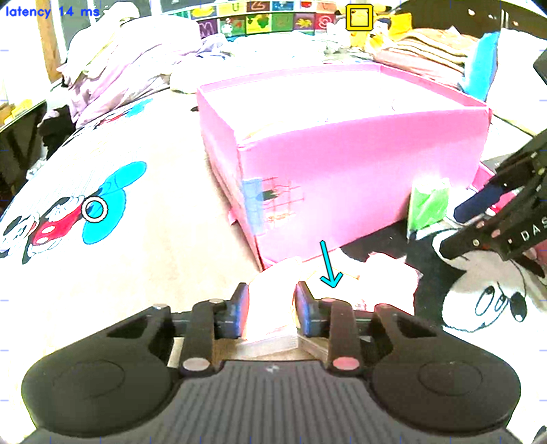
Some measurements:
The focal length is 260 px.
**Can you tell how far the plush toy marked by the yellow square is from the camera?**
1258 mm

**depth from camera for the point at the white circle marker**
288 mm

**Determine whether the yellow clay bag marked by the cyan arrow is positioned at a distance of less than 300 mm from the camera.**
yes

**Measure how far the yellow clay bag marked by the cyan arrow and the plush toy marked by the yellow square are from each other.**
1955 mm

